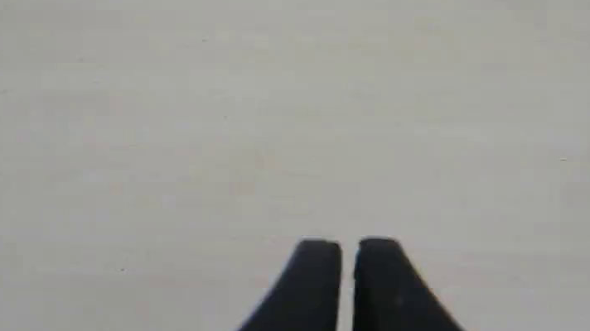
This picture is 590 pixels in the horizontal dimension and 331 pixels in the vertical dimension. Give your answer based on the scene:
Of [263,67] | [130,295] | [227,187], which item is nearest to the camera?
[130,295]

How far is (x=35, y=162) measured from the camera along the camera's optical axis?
419 millimetres

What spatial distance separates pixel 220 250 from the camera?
368 mm

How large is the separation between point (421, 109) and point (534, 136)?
0.073 metres

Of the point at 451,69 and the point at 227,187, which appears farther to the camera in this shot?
the point at 451,69

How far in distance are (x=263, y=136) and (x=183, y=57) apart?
0.110 meters

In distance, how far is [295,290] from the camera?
9.7cm

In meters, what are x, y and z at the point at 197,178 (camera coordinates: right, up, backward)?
(-0.053, -0.007, -0.412)

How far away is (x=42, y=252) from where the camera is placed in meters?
0.363

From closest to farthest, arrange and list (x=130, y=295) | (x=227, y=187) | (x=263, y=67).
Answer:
(x=130, y=295) < (x=227, y=187) < (x=263, y=67)

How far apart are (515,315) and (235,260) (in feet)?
0.438

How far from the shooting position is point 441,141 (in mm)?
449

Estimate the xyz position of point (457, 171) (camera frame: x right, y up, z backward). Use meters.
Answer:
(0.094, -0.004, -0.425)

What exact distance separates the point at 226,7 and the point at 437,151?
23.4cm

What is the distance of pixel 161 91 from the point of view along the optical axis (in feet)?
1.580

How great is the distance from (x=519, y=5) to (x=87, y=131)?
37.3 cm

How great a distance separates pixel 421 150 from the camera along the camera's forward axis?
44.0 cm

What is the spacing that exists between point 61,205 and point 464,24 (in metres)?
0.343

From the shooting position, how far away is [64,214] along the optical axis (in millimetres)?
385

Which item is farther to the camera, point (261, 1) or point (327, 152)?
point (261, 1)

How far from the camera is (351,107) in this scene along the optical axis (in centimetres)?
47.6

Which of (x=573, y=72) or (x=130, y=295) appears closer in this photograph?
(x=130, y=295)

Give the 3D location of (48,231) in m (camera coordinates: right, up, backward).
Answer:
(-0.121, -0.032, -0.375)
